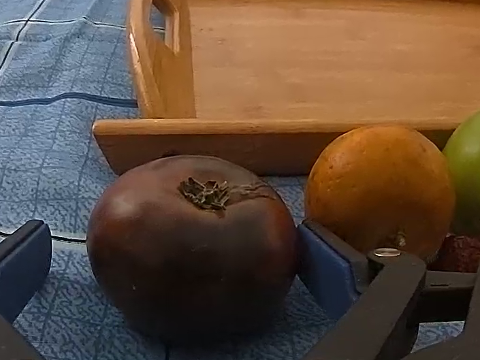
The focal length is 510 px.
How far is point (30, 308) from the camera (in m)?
0.142
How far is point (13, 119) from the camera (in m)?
0.246
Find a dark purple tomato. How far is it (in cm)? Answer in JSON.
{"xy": [191, 246], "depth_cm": 12.9}
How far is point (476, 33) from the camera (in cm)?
35.0
